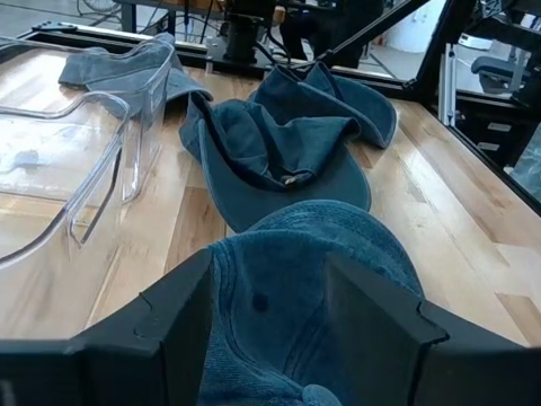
How far would I have to move to get from the surface at (519, 245) to the surface at (72, 186) in a straight line? Answer in a sentence.
Answer:
I'd say 44.7 centimeters.
i need the depth for the surface at (524, 118)
Tell me briefly.
Answer:
Roughly 79.9 centimeters.
What distance separates the surface at (185, 237) from the surface at (517, 124)? Tell me briefly.
Answer:
About 79.6 centimeters apart.
How much farther into the scene does the surface at (517, 124) lie than the surface at (405, 115)? Tell me briefly.
Answer:
12.3 centimeters, approximately.
What's the distance between the surface at (319, 222) and the surface at (405, 115)? Tell me briefly.
Answer:
Around 48.4 centimeters.
How far from the camera would you say the surface at (519, 245) is? Tell me briefly.
Answer:
About 39.1 centimeters.
Is it the case that the surface at (72, 186) is closer to the camera than the surface at (319, 222)? (Y/N)
Answer:
N
What distance separates the surface at (185, 237) from the camera? Answer in a sentence.
Answer:
Its depth is about 30.2 centimeters.
